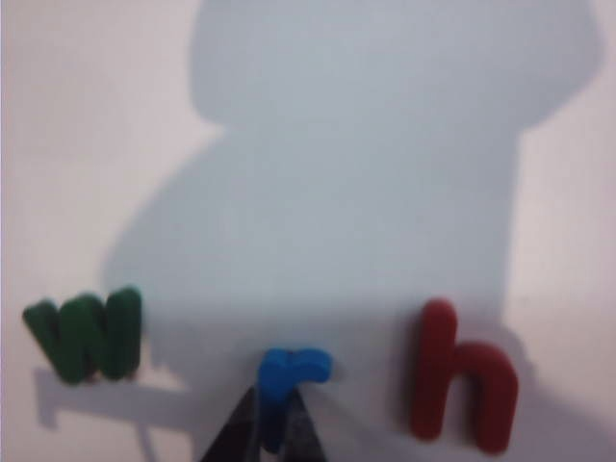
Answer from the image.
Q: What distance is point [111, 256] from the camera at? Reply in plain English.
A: About 111 mm.
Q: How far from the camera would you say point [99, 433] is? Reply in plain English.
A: I'd say 122 mm.
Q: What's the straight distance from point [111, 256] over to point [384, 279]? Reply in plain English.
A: roughly 69 mm
